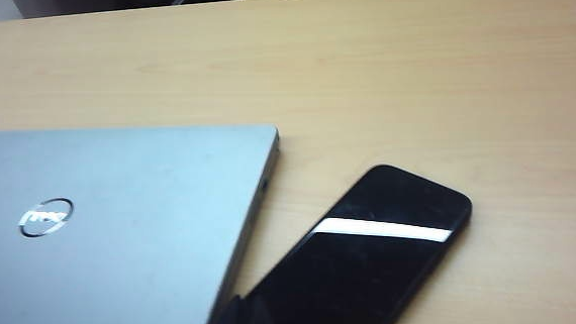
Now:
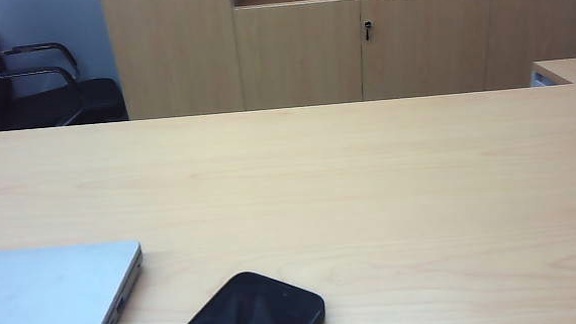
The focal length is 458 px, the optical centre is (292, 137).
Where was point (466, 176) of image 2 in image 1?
out of view
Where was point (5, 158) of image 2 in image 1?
[142, 37]
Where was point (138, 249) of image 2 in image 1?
[277, 134]
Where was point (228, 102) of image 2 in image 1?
out of view
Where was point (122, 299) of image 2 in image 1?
[265, 180]
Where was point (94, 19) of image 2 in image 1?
out of view
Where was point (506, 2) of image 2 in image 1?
out of view
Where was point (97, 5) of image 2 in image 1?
out of view
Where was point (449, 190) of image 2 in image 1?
out of view
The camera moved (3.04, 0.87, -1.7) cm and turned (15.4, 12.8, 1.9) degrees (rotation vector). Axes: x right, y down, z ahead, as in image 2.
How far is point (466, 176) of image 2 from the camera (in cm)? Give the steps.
Match in image 1: out of view, so can't triangulate
Depth by eye ≈ 48.9 cm
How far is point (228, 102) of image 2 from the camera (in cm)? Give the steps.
Match in image 1: out of view, so can't triangulate
Depth by eye ≈ 197.4 cm
